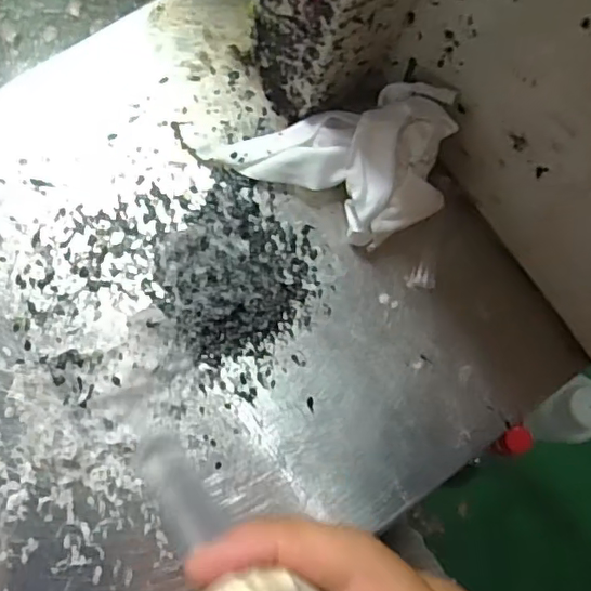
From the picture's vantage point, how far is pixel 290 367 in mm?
258

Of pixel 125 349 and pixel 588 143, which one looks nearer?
pixel 588 143

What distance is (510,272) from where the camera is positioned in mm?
278

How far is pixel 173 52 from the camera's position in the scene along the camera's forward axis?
27.3cm

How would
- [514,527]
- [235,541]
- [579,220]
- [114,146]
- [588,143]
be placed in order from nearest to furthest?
1. [235,541]
2. [588,143]
3. [579,220]
4. [114,146]
5. [514,527]

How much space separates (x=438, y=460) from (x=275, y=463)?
0.066 meters

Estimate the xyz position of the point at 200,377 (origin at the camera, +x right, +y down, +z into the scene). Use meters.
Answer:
(-0.038, 0.033, 0.250)

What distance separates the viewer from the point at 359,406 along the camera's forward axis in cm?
25.8

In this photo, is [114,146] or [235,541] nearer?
[235,541]

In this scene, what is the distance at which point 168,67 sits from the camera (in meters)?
0.271

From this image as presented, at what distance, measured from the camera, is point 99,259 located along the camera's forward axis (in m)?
0.253

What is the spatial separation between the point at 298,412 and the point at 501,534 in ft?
2.798

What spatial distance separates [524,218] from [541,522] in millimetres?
862

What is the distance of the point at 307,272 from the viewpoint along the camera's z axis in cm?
26.5

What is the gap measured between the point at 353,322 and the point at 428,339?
0.105 feet

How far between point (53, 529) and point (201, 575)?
4.20 inches

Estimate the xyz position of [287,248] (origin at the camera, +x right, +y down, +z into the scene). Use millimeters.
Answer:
(-4, -19, 266)

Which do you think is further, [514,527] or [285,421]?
[514,527]

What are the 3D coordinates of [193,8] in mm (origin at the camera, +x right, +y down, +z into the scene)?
(-45, -124, 278)

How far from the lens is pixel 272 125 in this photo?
0.274m

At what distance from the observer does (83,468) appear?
0.234 meters

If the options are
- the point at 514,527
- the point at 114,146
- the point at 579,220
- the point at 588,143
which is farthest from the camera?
the point at 514,527

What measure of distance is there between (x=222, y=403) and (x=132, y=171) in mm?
102
